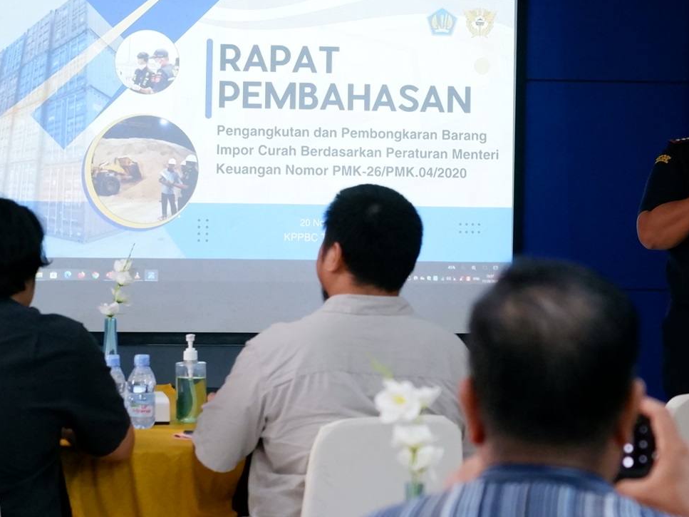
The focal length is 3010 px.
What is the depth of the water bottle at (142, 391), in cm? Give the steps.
Endpoints: (141, 354), (140, 429)
Real size ≈ 17.0 cm
Apparent size = √((141 - 140)² + (429 - 354)²) = 75 px
Depth = focal length · real size / apparent size = 3010 · 17.0 / 75 = 682.3 cm
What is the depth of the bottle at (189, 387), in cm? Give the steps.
Endpoints: (189, 333), (191, 429)
Real size ≈ 21.8 cm
Apparent size = √((191 - 189)² + (429 - 333)²) = 96 px
Depth = focal length · real size / apparent size = 3010 · 21.8 / 96 = 683.5 cm
